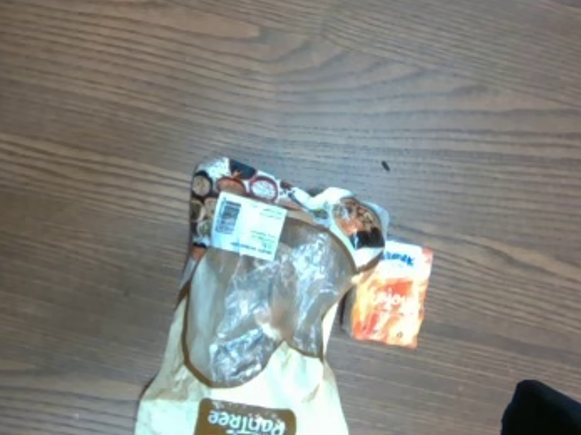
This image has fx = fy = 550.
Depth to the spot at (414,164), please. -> 43.0 centimeters.
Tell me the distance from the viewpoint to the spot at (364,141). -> 42.3 centimeters.
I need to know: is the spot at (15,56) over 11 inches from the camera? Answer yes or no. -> Yes.
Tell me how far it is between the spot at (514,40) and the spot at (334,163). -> 17.8 centimeters.
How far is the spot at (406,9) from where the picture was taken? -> 42.9 centimeters.
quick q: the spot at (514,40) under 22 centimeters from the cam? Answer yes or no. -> No.
